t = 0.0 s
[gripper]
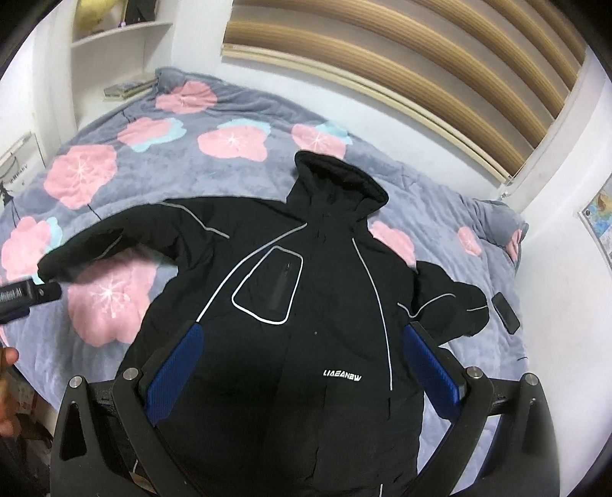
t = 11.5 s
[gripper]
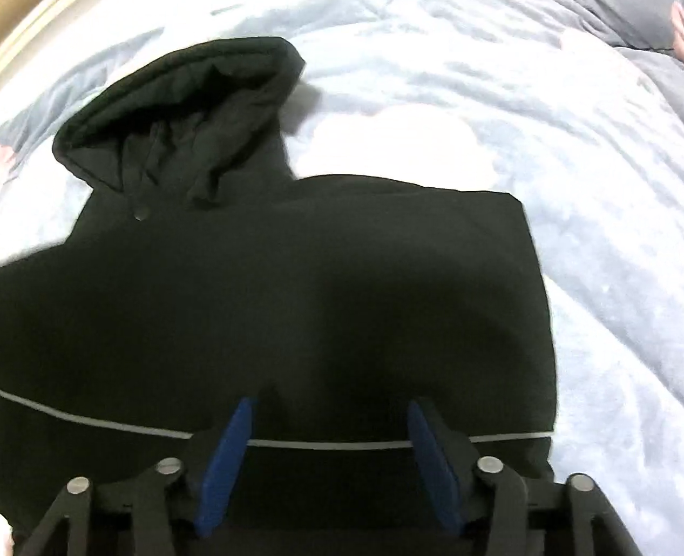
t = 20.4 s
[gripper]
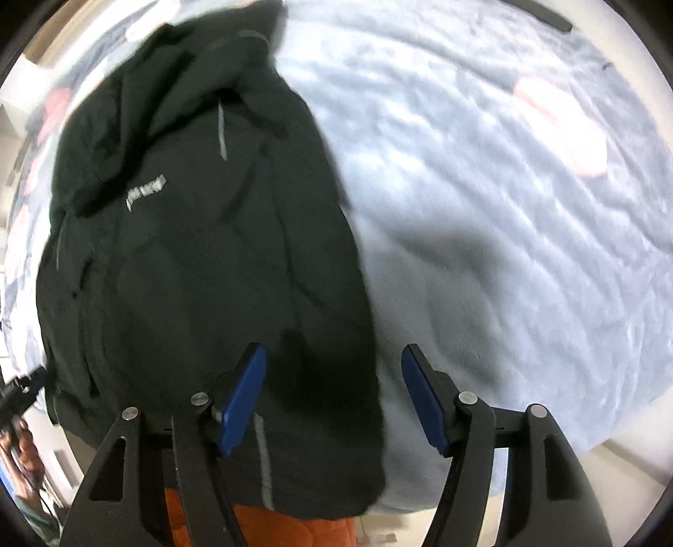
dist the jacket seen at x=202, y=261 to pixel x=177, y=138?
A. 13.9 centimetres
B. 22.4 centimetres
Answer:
A
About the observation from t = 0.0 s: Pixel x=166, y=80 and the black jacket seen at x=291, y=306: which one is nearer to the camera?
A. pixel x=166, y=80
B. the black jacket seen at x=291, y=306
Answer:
B
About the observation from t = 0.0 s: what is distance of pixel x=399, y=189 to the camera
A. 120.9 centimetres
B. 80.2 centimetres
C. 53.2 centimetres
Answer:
B
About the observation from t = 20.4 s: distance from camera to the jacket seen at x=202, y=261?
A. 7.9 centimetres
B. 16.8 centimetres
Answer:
B
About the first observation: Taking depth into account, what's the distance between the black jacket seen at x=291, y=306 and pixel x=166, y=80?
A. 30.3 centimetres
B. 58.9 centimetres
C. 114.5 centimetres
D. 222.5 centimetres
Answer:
C
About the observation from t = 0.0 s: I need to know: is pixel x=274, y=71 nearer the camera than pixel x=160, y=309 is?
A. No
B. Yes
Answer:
A
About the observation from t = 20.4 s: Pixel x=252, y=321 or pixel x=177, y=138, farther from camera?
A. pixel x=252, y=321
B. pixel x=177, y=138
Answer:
B
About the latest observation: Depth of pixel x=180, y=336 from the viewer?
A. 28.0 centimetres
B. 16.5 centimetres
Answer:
B
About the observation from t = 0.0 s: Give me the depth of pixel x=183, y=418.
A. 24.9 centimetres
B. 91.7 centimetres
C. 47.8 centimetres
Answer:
A
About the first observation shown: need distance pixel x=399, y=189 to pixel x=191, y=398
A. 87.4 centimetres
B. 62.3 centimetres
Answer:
A
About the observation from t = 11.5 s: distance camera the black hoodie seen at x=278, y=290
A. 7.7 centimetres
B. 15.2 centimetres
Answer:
B
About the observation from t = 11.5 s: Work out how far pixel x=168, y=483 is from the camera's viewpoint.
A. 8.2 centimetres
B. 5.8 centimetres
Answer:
B
